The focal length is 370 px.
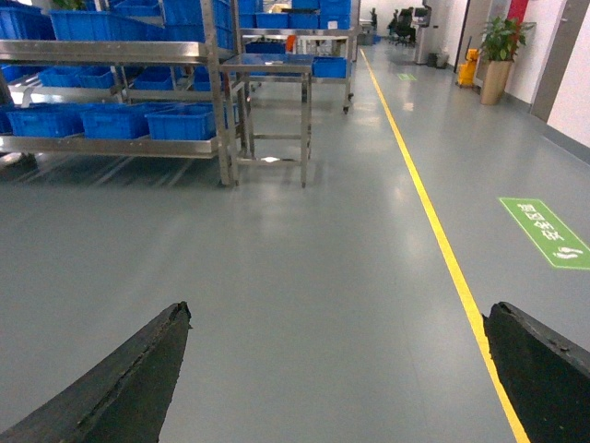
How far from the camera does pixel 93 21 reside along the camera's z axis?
6.568 ft

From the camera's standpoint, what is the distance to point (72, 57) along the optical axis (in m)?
2.03

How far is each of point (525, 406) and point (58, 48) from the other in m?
2.59

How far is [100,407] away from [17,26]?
269.7 centimetres

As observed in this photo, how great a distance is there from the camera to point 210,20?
6.571 ft

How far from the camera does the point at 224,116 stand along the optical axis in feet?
7.57

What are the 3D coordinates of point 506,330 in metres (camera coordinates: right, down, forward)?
(0.051, 0.025, 0.091)

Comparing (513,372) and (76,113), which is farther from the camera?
(76,113)

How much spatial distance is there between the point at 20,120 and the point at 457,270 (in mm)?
2644

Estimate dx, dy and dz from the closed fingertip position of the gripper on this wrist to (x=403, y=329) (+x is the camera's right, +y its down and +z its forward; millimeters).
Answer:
(382, 364, 1325)

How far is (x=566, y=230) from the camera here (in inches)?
81.03

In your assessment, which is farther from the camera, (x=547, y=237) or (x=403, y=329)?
(x=547, y=237)

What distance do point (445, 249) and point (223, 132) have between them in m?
1.50

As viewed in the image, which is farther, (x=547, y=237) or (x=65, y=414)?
(x=547, y=237)

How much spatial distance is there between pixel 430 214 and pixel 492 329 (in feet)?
7.35

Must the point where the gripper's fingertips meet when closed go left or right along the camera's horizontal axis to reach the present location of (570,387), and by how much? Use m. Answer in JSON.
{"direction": "right", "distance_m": 0.044}

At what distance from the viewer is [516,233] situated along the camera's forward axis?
6.668 ft

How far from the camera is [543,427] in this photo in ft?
0.26

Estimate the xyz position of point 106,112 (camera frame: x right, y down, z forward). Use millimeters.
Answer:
(-1272, -767, 2402)

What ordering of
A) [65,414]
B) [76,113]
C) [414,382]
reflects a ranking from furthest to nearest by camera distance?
[76,113] → [414,382] → [65,414]

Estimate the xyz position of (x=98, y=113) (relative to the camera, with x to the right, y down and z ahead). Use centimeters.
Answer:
(-128.1, -73.5, 232.2)

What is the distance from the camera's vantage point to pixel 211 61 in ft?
6.87

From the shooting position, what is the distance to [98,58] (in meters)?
2.02

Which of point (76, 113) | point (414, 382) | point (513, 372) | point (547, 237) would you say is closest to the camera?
point (513, 372)

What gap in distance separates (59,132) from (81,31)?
2.037ft

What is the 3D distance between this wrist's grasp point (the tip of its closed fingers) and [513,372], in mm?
45

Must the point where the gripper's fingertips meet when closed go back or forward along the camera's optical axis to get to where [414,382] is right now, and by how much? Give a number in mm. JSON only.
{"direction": "forward", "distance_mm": 1125}
